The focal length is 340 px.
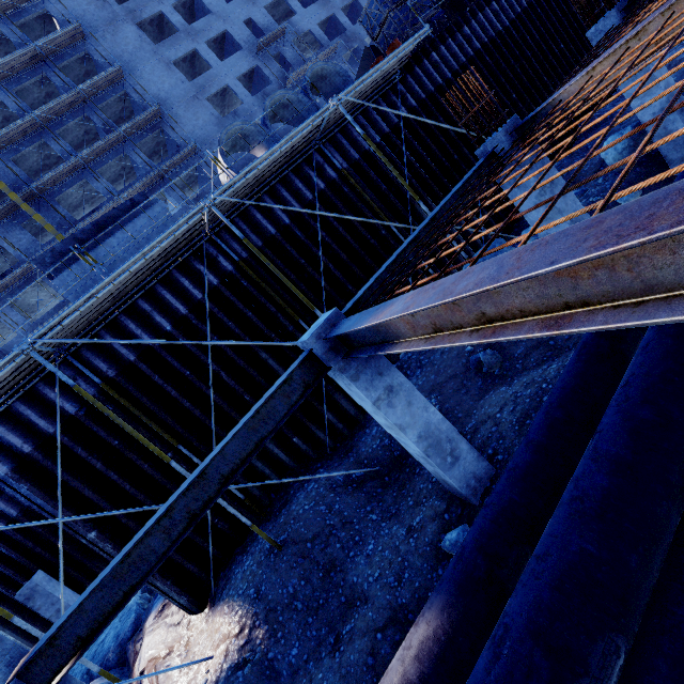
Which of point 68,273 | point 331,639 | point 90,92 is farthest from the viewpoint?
point 90,92

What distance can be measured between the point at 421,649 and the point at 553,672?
1.72 m

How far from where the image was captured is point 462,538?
16.2 feet

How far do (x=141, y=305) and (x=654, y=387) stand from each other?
8.69m

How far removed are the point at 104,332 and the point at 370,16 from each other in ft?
46.1

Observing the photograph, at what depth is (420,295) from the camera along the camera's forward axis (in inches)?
101

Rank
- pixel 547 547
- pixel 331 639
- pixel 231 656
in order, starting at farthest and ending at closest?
pixel 231 656, pixel 331 639, pixel 547 547

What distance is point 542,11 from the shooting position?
13.6m

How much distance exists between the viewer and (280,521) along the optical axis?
738cm

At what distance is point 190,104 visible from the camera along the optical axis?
104 feet

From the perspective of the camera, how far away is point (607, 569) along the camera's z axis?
233cm

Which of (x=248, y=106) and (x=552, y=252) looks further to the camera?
(x=248, y=106)

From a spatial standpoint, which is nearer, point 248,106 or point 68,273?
point 68,273

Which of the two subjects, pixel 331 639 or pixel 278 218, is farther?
pixel 278 218

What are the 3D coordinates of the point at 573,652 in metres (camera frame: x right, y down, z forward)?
(1.46, 1.95, 2.15)

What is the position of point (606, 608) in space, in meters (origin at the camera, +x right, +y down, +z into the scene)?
(1.73, 1.74, 2.23)

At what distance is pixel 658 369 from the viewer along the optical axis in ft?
9.84

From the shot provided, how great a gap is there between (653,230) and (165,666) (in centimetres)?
971

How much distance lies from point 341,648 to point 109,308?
25.3 feet

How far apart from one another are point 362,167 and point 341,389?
647 centimetres

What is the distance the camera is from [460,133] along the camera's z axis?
37.7 ft

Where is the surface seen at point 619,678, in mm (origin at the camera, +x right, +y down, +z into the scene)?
(1772, 2148, 2186)

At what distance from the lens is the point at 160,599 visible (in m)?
8.92
